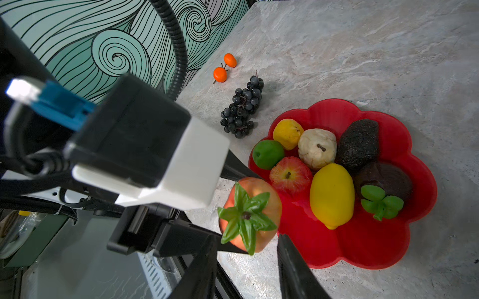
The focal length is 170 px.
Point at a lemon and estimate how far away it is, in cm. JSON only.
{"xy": [332, 193], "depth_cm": 23.7}
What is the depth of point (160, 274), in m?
0.347
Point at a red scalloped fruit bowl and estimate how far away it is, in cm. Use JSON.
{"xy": [363, 246], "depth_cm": 22.3}
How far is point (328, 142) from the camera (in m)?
0.262
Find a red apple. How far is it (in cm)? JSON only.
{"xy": [290, 175], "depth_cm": 26.7}
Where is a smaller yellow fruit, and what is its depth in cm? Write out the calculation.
Pixel: (287, 133)
Edge pixels: (280, 142), (297, 122)
Size in the image = sqrt((297 - 280)^2 + (142 - 122)^2) = 26 px
Physical size ≈ 4.6 cm
Depth = focal length * physical size / size in the image = 170 * 4.6 / 26 = 30.1 cm
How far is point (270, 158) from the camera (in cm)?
28.9
